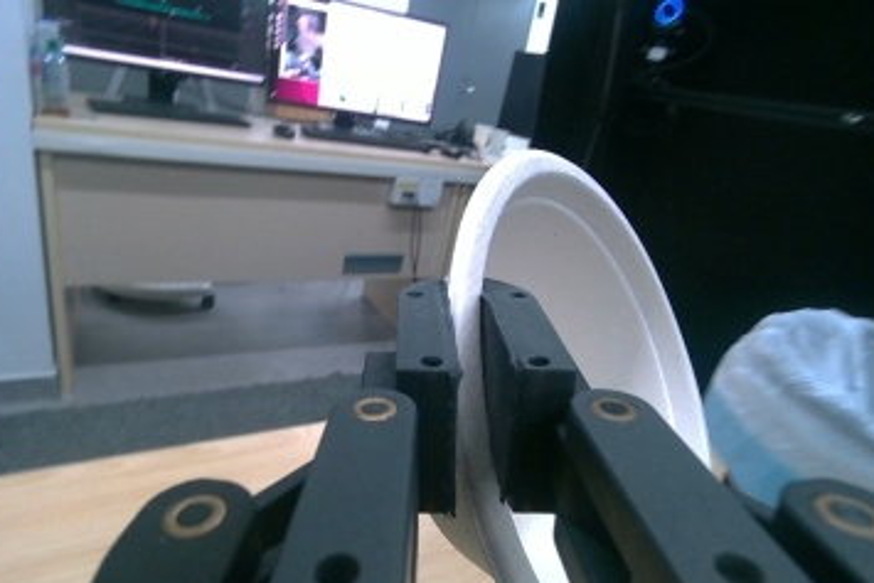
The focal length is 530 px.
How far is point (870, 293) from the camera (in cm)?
108.8
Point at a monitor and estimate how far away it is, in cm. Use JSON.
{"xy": [358, 60], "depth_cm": 176.8}
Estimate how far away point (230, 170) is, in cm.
141.3
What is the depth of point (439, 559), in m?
0.453
